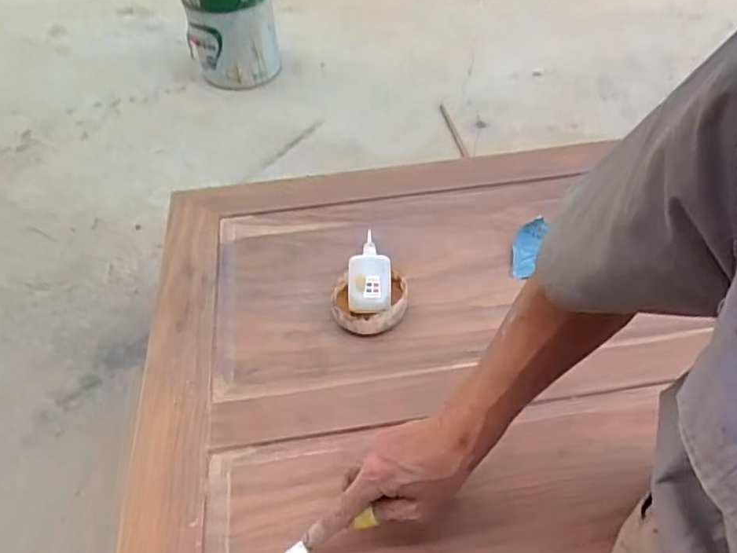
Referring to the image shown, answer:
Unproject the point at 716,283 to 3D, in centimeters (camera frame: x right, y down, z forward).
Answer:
(17.5, 0.4, 28.8)

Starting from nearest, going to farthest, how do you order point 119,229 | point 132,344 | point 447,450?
point 447,450 → point 132,344 → point 119,229

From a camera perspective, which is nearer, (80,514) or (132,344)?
(80,514)

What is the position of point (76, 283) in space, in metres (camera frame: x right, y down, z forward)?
(-0.813, 0.021, 1.591)

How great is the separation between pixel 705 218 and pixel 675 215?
1.4 cm

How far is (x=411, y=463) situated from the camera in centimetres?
47.9

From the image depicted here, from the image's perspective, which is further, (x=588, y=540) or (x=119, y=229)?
(x=119, y=229)

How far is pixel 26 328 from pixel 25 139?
120.8 centimetres

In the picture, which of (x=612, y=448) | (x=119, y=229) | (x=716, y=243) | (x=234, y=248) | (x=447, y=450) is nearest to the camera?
(x=716, y=243)

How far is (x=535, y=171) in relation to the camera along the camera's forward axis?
0.969 meters

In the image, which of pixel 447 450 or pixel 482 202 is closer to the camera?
pixel 447 450

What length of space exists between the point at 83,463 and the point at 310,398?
71.1cm

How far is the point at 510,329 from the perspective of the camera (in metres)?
0.471

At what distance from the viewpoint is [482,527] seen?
21.15 inches

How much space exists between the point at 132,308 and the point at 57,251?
0.423 metres

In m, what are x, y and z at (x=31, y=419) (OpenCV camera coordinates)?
(-0.718, 0.306, 1.220)

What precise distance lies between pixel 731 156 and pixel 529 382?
265 mm

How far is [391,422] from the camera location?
2.056 feet

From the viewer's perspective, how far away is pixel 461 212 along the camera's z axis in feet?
3.038

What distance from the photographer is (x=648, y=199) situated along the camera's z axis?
28.9cm

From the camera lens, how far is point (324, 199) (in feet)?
3.153

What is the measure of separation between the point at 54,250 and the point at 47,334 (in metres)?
0.405

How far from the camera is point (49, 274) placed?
1.649 meters
